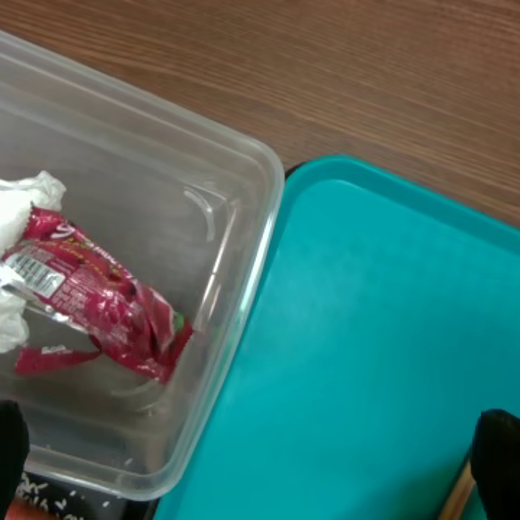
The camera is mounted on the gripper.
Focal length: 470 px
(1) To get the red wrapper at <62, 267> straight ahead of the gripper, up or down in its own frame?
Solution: You'd move down.
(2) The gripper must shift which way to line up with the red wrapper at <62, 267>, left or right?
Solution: The red wrapper at <62, 267>? left.
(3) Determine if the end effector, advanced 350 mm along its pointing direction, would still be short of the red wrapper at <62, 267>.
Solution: No
